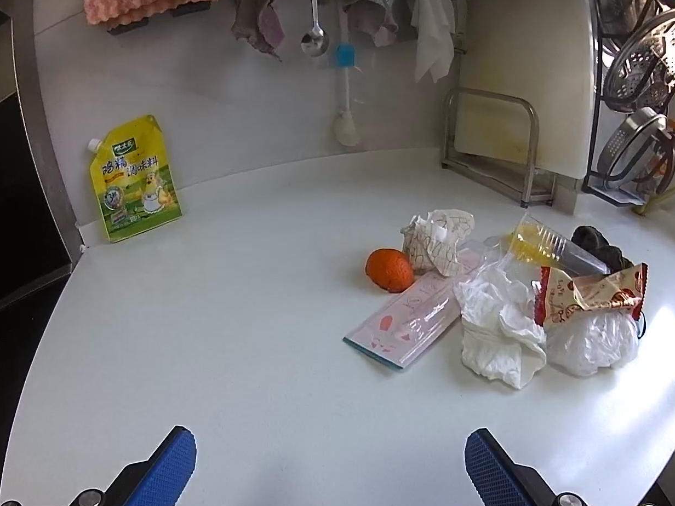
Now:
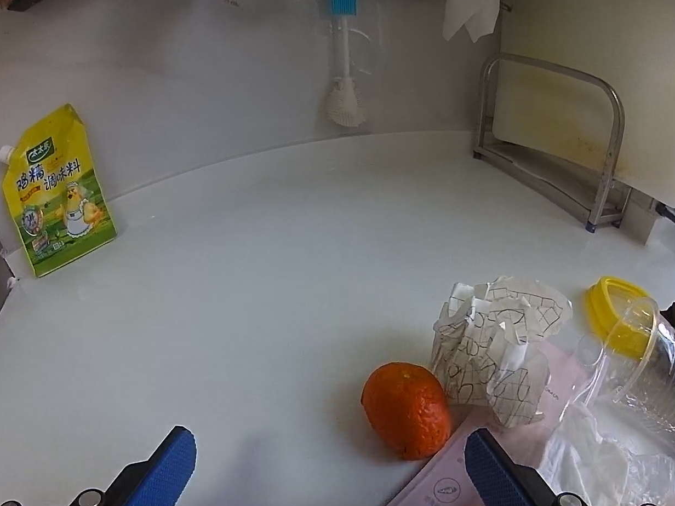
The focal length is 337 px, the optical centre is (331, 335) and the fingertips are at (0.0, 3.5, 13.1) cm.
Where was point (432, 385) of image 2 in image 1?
[402, 256]
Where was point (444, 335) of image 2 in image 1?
[405, 232]
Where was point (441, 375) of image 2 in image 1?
[407, 254]
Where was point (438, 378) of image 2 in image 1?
[405, 255]
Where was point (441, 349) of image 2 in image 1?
[406, 242]
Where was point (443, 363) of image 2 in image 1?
[407, 249]
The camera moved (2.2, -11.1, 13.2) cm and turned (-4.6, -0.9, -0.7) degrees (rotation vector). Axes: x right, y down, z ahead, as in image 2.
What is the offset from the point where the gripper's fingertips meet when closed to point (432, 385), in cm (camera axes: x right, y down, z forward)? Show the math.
In image 1: (402, 256)
Lens distortion: small
Without the rotation = (402, 256) rotated by (4.6, 0.9, 0.7) degrees = (410, 227)
Disparity in y = 227 - 385 = -158 px
Pixels from centre = 227 - 335 = -108 px
Depth = (focal length · move down - pixels from centre · move ahead) / disparity = (337 · (-11.1) - (-108) · 13.2) / (-158) = (-3740.7 - (-1425.6)) / (-158) = -2315.1 / (-158) = 14.7 cm
Right of the camera ≈ 4.6 cm
Down from the camera ≈ 2.3 cm
From the fingertips = (right, down, depth) - fingertips = (4.6, 2.3, 14.7) - (0.0, 3.5, 13.1) = (4.6, -1.2, 1.6) cm
Would closing now pinch that exact spot? no
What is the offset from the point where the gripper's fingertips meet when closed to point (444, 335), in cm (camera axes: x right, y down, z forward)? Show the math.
In image 1: (405, 232)
Lens distortion: too large to triangulate
Estimated depth ≈ 14.3 cm
Right of the camera ≈ 5.0 cm
Down from the camera ≈ 0.0 cm
From the fingertips = (right, down, depth) - fingertips = (5.0, 0.0, 14.3) - (0.0, 3.5, 13.1) = (5.0, -3.5, 1.2) cm
Would closing now pinch that exact spot? no
